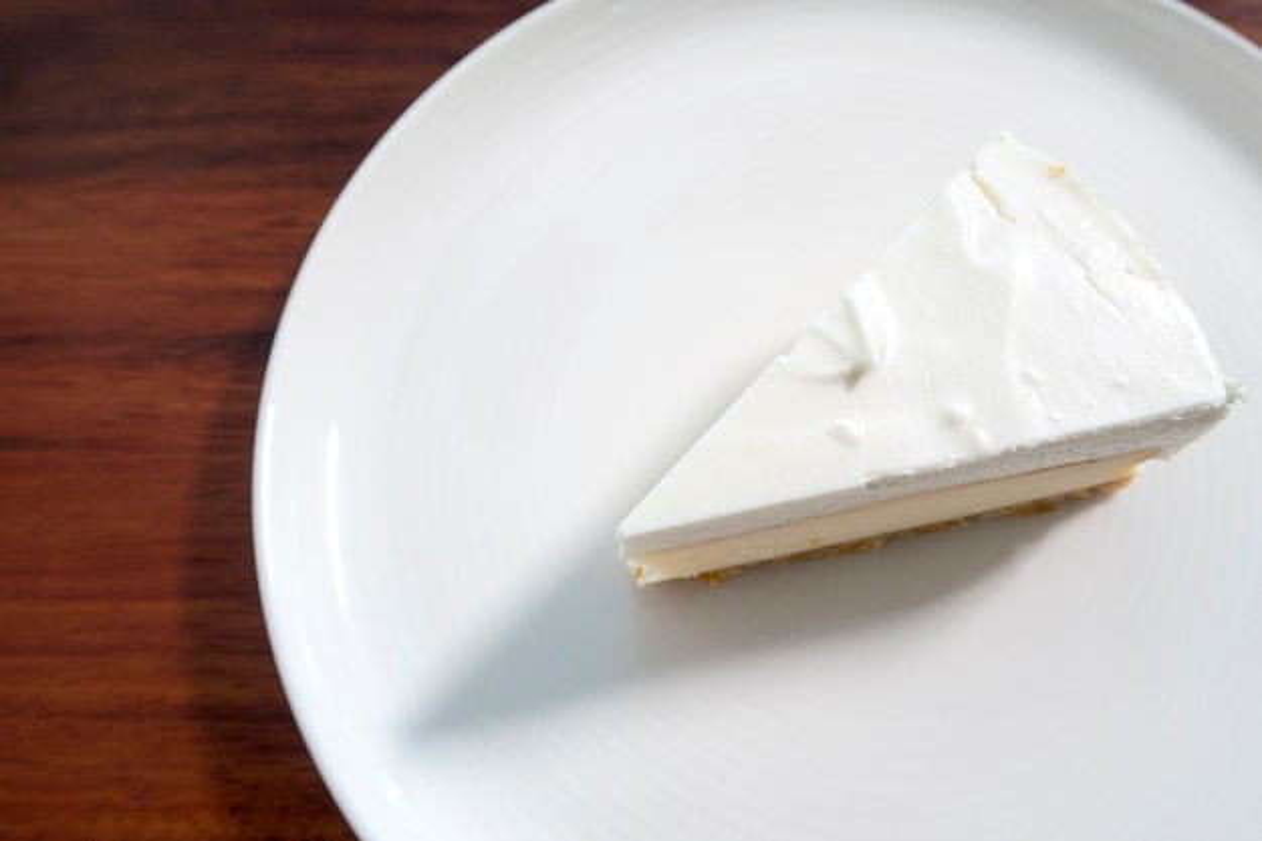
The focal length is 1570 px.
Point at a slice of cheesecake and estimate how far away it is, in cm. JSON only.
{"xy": [944, 388], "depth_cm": 26.9}
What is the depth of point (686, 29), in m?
0.319
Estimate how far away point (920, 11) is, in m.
0.320
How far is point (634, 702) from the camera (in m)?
0.274
